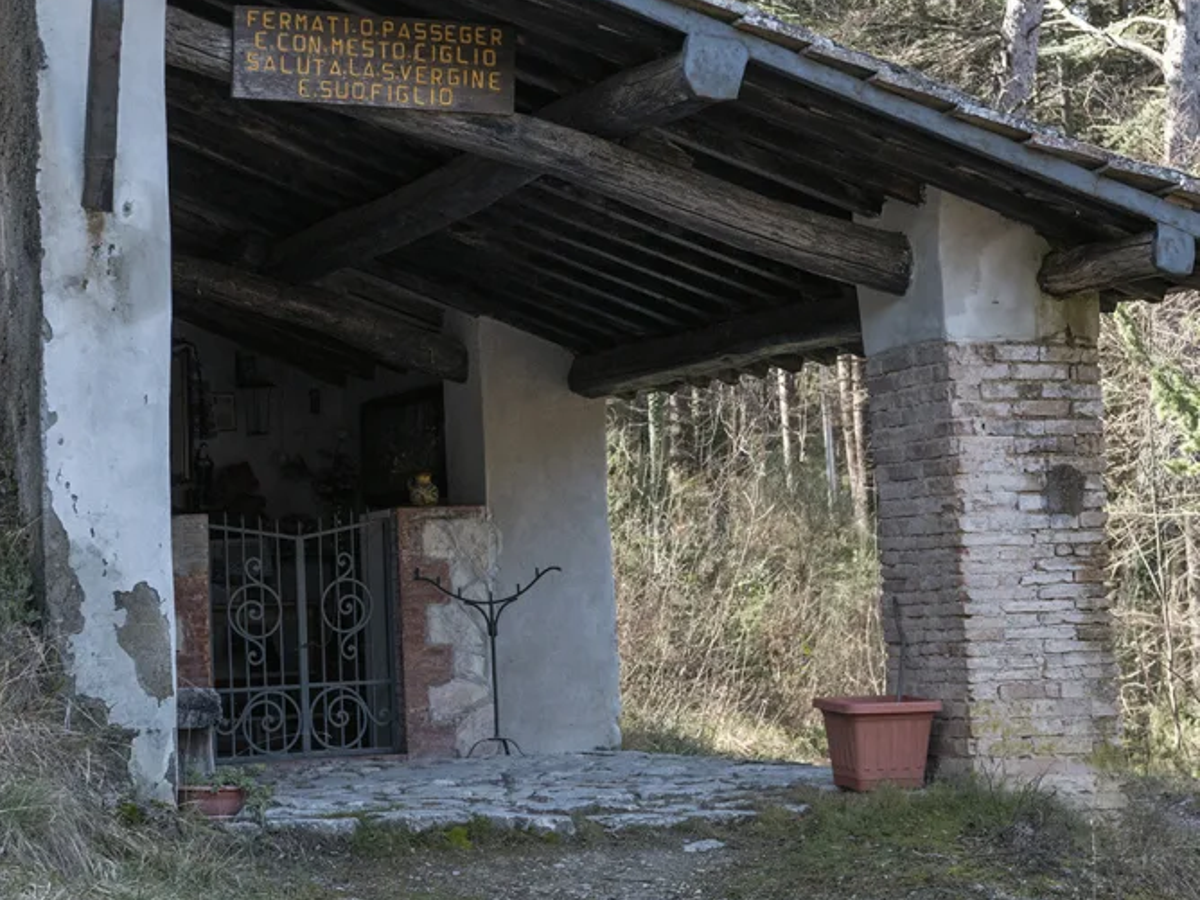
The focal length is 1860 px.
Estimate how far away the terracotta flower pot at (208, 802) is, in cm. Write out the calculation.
Edges: (179, 802), (245, 801)
Actual size ≈ 23.9 cm
Size in the image = √((245 - 179)² + (802 - 801)²) = 66 px
Distance from the camera = focal length · actual size / size in the image = 1860 · 23.9 / 66 = 673.5 cm
